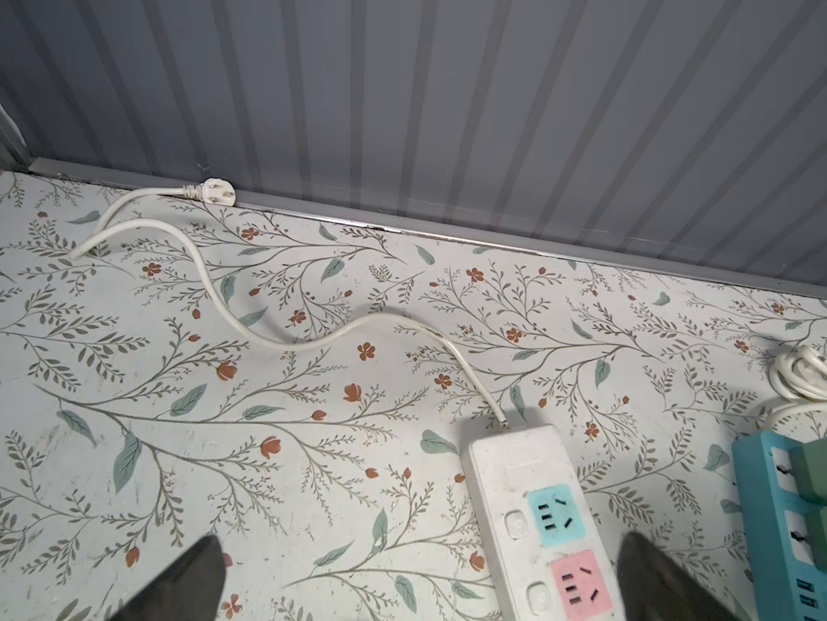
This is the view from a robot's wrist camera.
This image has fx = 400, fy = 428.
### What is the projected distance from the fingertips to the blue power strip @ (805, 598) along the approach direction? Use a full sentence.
The along-axis distance from the fingertips to the blue power strip @ (805, 598) works out to 10.6 centimeters.

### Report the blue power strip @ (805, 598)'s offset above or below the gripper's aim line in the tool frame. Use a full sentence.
The gripper's vertical error to the blue power strip @ (805, 598), expressed in its own frame, is 19.6 centimeters down.

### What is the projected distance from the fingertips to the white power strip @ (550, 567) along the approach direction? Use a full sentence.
The along-axis distance from the fingertips to the white power strip @ (550, 567) works out to 10.8 centimeters.

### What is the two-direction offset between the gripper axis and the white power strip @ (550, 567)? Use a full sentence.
To center the white power strip @ (550, 567) on the tool axis, the gripper moves 8.9 centimeters right and 16.3 centimeters down.

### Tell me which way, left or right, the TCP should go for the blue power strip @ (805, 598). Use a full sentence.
From the hand's current position, the blue power strip @ (805, 598) is to the right.

